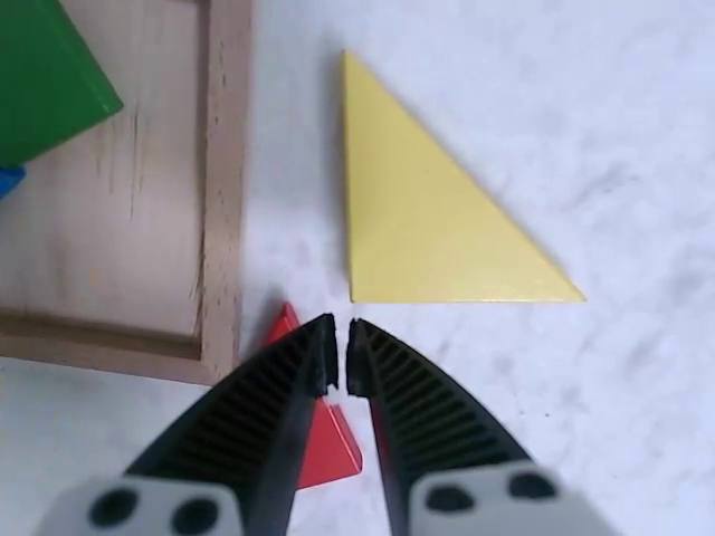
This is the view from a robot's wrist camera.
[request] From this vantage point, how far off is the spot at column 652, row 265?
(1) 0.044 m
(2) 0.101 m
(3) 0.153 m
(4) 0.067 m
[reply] 3
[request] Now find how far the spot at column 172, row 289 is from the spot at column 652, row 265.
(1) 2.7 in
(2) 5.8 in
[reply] 2
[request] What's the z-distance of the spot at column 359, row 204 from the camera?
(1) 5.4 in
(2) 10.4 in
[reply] 1
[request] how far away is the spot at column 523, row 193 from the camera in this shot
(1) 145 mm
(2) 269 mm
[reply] 1
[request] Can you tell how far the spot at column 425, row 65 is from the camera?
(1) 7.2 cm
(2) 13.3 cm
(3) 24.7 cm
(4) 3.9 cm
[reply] 2
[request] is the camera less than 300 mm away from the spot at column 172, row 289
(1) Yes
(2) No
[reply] 1
